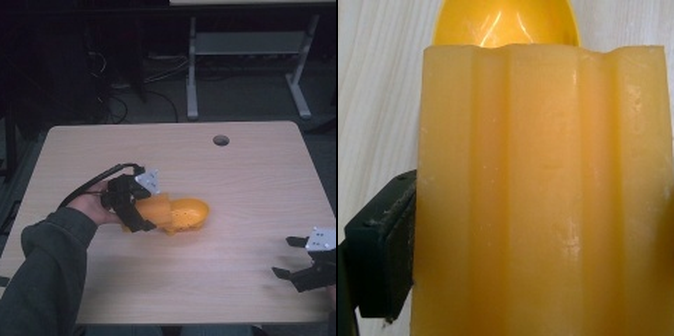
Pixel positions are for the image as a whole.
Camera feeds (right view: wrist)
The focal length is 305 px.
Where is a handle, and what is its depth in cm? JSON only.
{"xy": [544, 195], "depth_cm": 7.5}
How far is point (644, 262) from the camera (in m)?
0.08
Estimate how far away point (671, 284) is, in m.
0.08
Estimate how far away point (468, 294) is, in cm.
7.6
